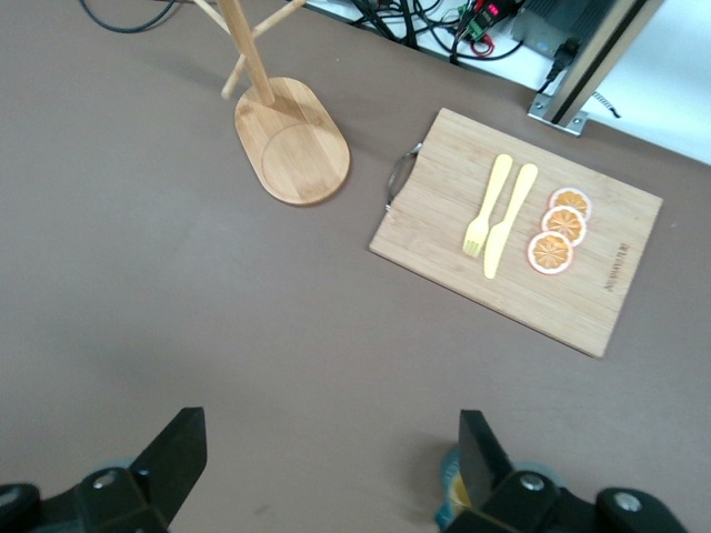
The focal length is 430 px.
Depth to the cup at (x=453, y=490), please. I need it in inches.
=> 17.5 in
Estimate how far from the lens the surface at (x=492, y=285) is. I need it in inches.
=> 22.3 in
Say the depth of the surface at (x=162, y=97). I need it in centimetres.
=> 67.4 cm
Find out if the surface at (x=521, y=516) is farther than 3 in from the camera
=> Yes
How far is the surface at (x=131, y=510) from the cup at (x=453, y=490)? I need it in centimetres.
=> 41.9 cm
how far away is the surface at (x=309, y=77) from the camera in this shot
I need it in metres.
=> 0.669 m
